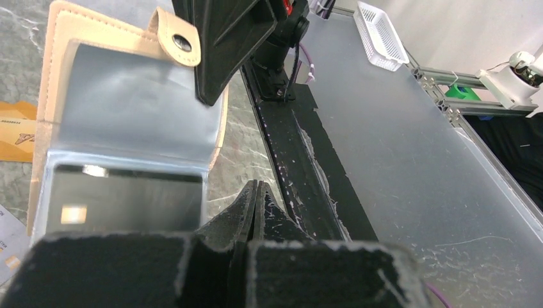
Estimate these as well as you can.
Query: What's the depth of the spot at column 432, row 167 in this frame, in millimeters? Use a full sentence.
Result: Seen from the camera, the spot at column 432, row 167 lies at a depth of 548 millimeters.
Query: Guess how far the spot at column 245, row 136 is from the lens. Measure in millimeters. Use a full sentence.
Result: Relative to the camera, the spot at column 245, row 136 sits at a depth of 436 millimeters.
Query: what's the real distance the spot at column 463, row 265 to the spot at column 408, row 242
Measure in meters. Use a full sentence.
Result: From the spot at column 463, row 265 to the spot at column 408, row 242 it is 0.100 meters.
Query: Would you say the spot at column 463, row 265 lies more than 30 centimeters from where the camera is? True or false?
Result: True.
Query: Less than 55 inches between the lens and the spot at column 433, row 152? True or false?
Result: True.
